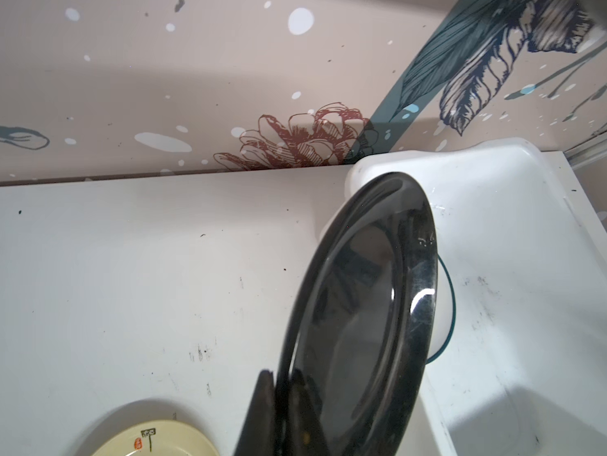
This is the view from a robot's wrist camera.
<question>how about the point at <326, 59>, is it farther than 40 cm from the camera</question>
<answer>nope</answer>
